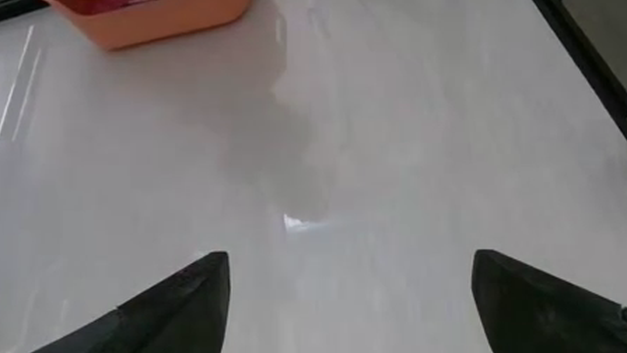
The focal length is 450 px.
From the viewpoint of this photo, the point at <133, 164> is 398 mm away.
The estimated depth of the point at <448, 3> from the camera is 417 mm.
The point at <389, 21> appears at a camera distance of 422 mm.
